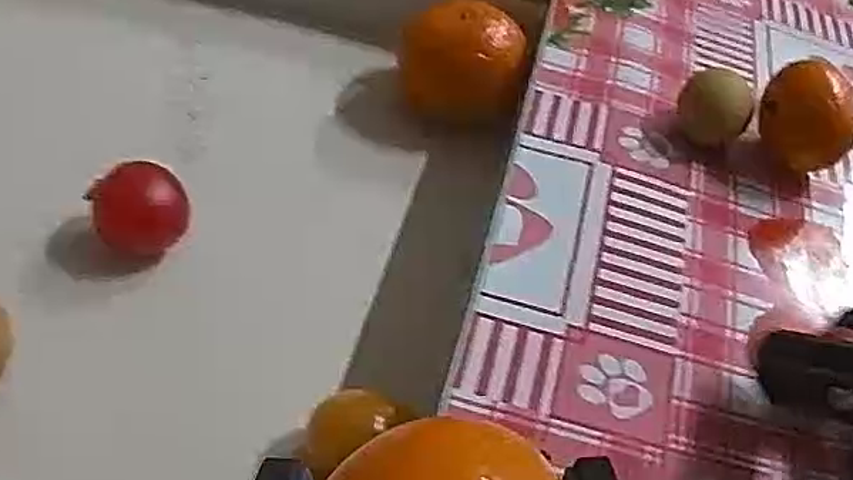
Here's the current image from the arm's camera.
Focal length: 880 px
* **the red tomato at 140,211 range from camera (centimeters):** 20
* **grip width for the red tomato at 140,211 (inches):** 1
